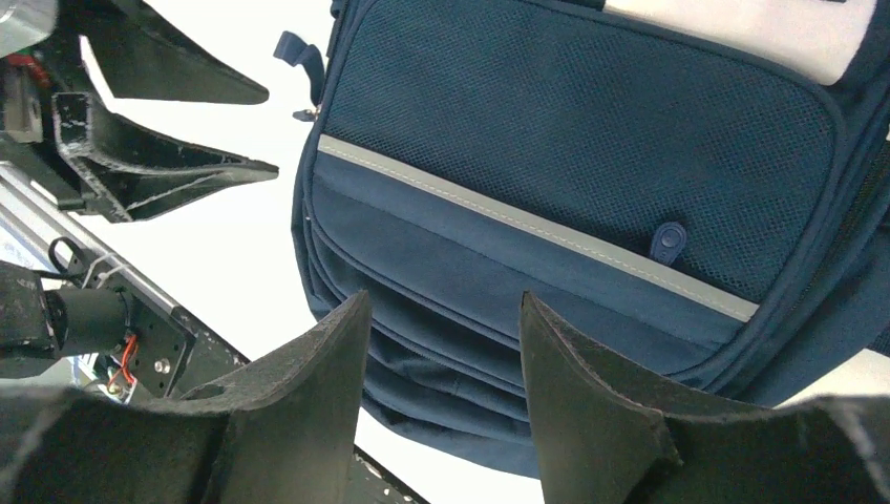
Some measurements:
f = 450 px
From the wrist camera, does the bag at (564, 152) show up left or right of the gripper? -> right
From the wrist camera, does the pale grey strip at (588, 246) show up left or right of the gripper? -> right
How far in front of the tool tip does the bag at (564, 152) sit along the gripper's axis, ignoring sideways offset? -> 9.5 centimeters
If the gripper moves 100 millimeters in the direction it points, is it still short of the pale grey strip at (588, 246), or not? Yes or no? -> no
